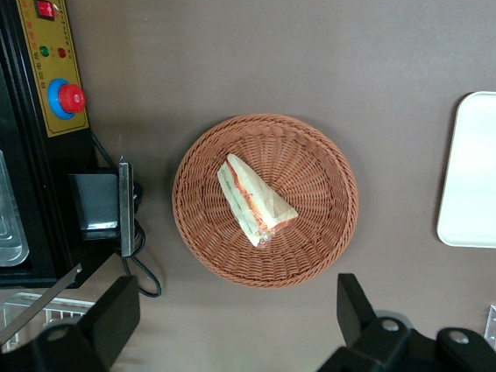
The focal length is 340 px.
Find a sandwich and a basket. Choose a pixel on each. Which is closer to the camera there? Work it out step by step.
Sandwich: at (255, 199), depth ~ 48.6 cm
Basket: at (329, 214), depth ~ 57.6 cm
Comparison: 48.6 < 57.6
Closer: sandwich
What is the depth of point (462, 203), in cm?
57.9
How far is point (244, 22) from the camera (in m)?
0.517
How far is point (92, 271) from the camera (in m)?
0.549
